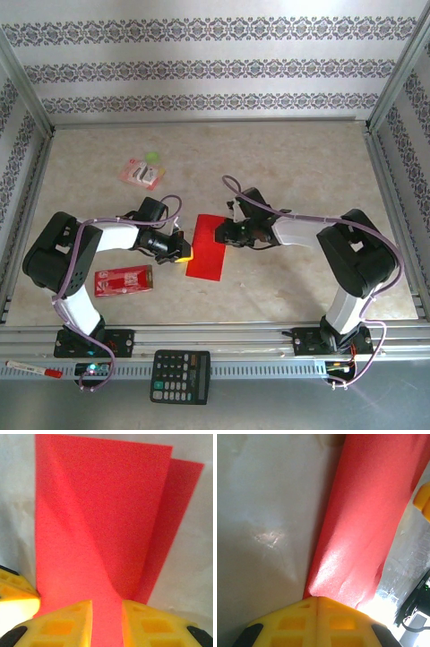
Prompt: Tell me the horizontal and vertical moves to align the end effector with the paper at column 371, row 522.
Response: 3.3cm right, 3.6cm up

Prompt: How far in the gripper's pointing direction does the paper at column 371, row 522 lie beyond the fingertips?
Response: about 3.0cm

